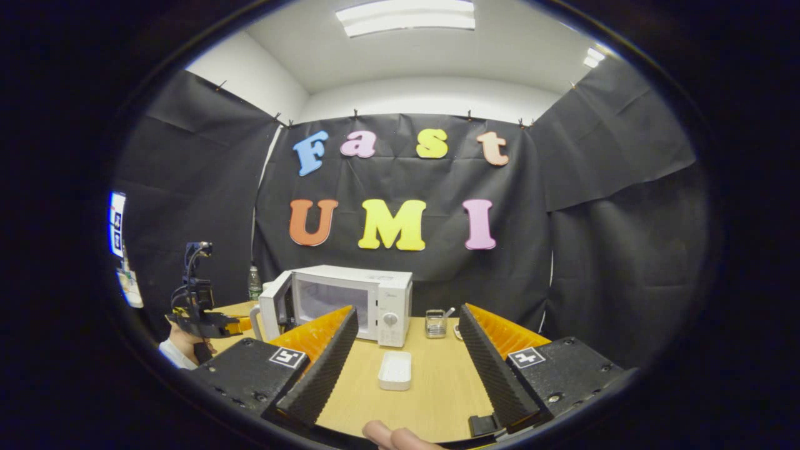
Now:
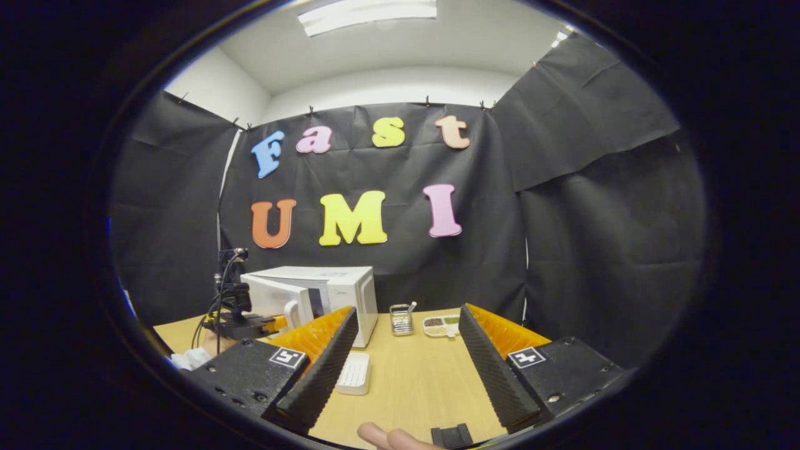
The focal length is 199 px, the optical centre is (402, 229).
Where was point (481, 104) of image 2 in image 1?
[520, 121]
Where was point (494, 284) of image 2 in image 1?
[519, 297]
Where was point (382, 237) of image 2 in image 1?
[420, 245]
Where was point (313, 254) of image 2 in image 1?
[351, 255]
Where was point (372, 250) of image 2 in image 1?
[410, 257]
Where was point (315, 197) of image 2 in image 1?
[357, 200]
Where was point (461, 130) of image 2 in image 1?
[501, 147]
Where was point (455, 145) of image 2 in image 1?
[495, 162]
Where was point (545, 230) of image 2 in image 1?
[570, 250]
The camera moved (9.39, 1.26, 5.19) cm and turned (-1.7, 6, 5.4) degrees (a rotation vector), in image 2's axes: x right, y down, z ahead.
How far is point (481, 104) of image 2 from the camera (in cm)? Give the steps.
In image 1: (520, 121)
Lens distortion: too large to triangulate
Depth by eye ≈ 105.7 cm
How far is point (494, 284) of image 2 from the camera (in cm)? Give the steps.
In image 1: (519, 297)
Lens distortion: too large to triangulate
Depth by eye ≈ 91.4 cm
